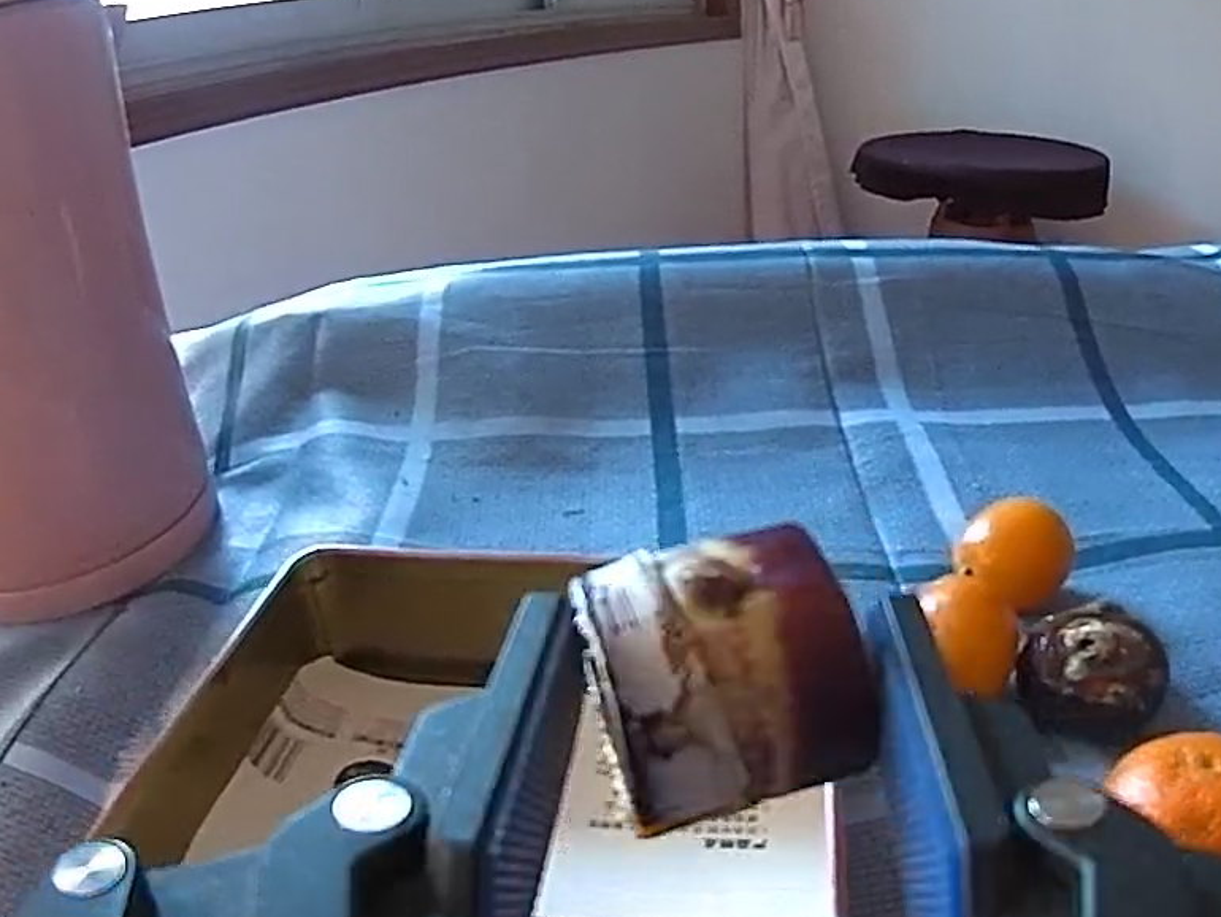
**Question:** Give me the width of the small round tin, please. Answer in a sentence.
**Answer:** From the image, the width of the small round tin is estimated at 3.0 cm.

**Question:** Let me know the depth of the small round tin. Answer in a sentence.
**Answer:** The distance between the lens and the small round tin is 10.3 cm.

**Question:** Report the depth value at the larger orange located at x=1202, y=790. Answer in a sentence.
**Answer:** From the viewpoint of this photo, the larger orange located at x=1202, y=790 is 17.6 cm away.

